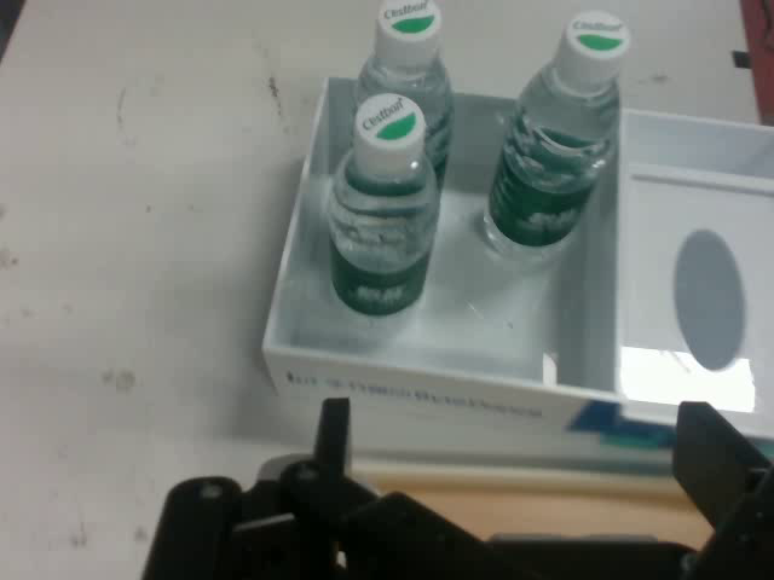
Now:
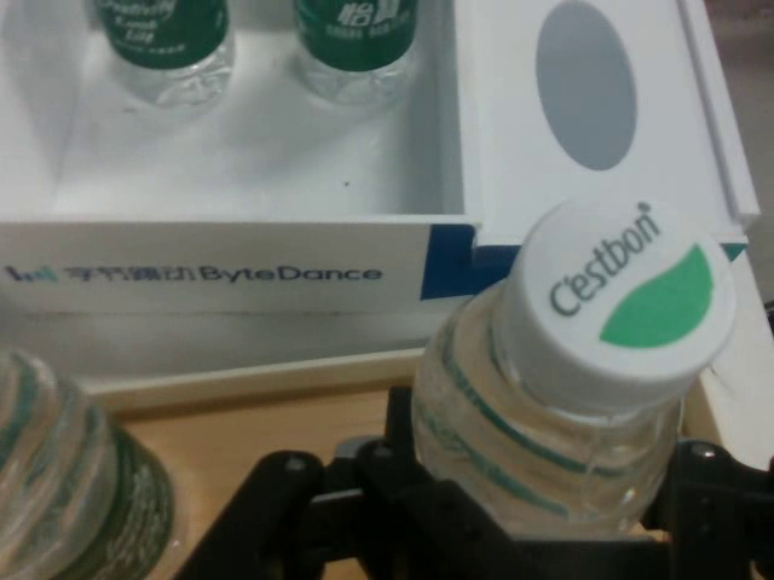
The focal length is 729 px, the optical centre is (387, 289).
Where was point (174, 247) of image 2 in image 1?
[408, 381]
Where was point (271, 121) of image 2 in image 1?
[458, 268]
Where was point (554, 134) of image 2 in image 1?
[682, 337]
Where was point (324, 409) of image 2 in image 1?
[487, 501]
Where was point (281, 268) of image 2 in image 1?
[472, 401]
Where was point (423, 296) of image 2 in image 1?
[569, 429]
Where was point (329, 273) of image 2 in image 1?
[505, 408]
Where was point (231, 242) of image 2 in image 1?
[447, 384]
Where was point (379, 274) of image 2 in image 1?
[540, 414]
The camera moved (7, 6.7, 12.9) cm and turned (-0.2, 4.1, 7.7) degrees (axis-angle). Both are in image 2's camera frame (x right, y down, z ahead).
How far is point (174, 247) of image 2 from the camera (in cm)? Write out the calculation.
Match in image 1: (408, 381)
Lens distortion: small
Corrected for the turn = (408, 381) rotated by (0.2, -4.1, -7.7) degrees = (368, 378)
Shift in x = 368 - 174 = 194 px
Pixels from centre = 368 - 387 = -19 px
Depth = (focal length · move right - pixels from centre · move ahead) / shift = (729 · 7 - (-19) · 12.9) / 194 = (5103 - (-245.1)) / 194 = 5348.1 / 194 = 27.6 cm
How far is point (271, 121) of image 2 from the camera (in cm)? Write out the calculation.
Match in image 1: (458, 268)
Lens distortion: small
Corrected for the turn = (458, 268) rotated by (0.2, -4.1, -7.7) degrees = (402, 260)
Shift in y = 260 - 121 = 139 px
Pixels from centre = 260 - 289 = -29 px
Depth = (focal length · move down - pixels from centre · move ahead) / shift = (729 · 6.7 - (-29) · 12.9) / 139 = (4884.3 - (-374.1)) / 139 = 5258.4 / 139 = 37.8 cm
